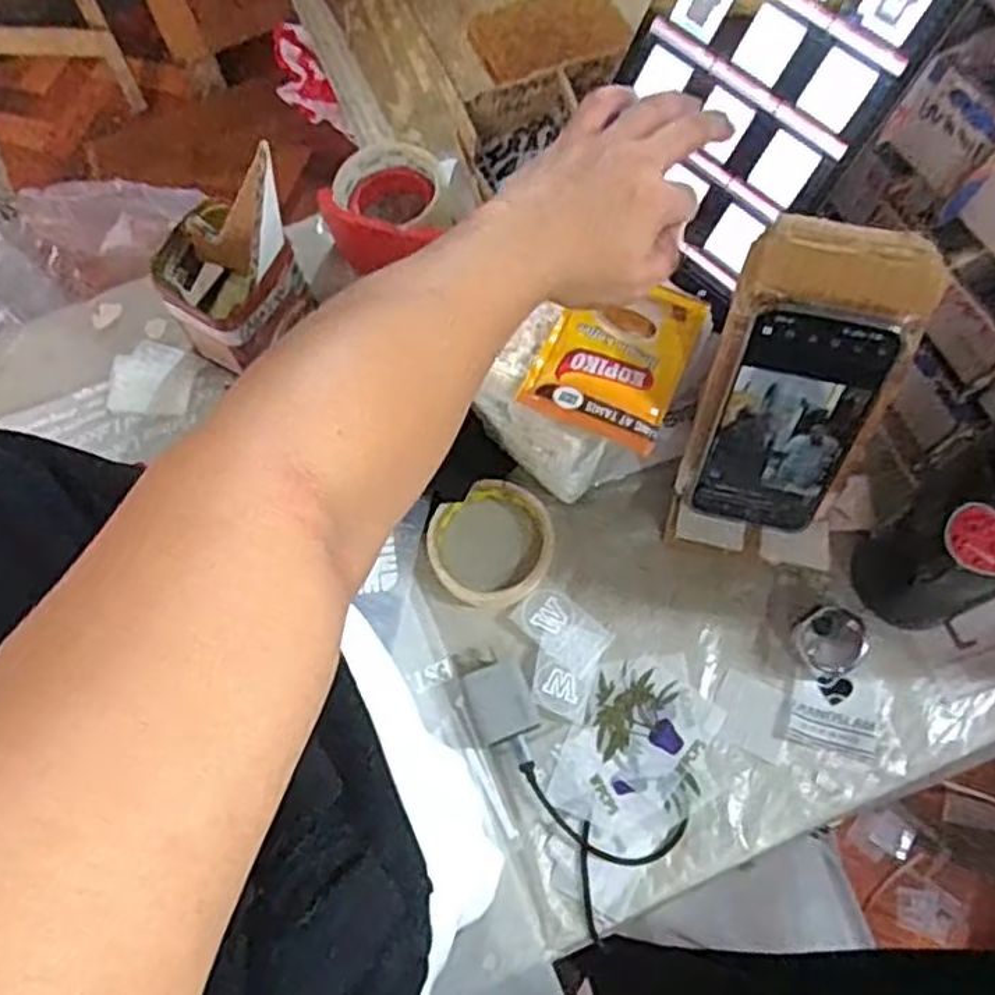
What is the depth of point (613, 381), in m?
0.53
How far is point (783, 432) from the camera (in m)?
0.50
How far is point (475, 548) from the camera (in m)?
0.61
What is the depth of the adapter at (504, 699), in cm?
56.9
